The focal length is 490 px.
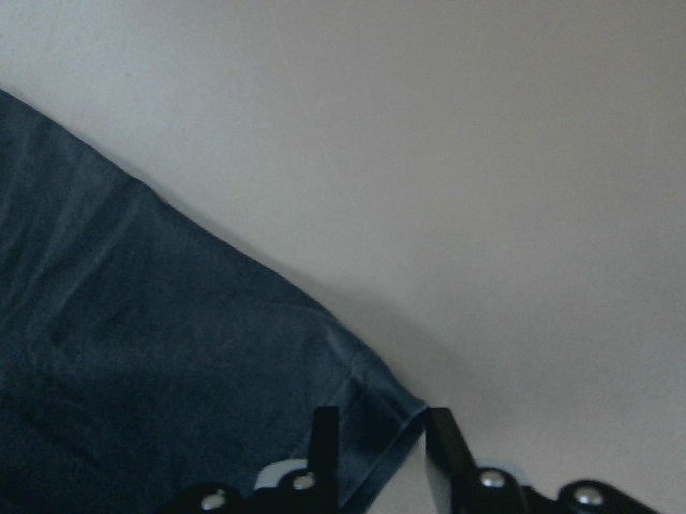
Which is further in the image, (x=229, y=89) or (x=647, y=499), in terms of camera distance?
(x=229, y=89)

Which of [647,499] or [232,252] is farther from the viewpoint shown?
[232,252]

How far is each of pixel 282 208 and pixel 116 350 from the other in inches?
3.42

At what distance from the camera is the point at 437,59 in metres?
0.194

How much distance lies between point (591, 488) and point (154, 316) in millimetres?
162

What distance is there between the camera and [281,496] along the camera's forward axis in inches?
4.05

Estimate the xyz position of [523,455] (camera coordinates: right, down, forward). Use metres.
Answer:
(0.060, 0.067, 0.165)

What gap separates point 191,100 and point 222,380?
11.9 cm

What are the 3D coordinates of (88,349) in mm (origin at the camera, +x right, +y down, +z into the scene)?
(-102, 38, 198)

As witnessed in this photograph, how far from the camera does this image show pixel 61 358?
7.81 inches

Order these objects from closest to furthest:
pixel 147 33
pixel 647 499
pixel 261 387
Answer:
1. pixel 647 499
2. pixel 261 387
3. pixel 147 33

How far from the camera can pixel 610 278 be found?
17.0 centimetres

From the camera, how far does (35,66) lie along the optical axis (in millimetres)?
232

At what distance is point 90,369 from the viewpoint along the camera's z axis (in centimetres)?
19.6

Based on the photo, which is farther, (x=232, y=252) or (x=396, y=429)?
(x=232, y=252)

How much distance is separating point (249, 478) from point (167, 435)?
0.117ft

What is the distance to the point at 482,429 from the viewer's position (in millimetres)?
170

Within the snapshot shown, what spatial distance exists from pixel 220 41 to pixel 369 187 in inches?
3.72

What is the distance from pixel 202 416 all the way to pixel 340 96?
137 millimetres

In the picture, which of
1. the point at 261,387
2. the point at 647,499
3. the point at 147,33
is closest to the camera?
the point at 647,499

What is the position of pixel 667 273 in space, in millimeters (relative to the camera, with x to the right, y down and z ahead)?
(110, 6, 167)

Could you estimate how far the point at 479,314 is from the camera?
0.176 meters

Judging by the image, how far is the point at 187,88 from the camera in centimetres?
21.4
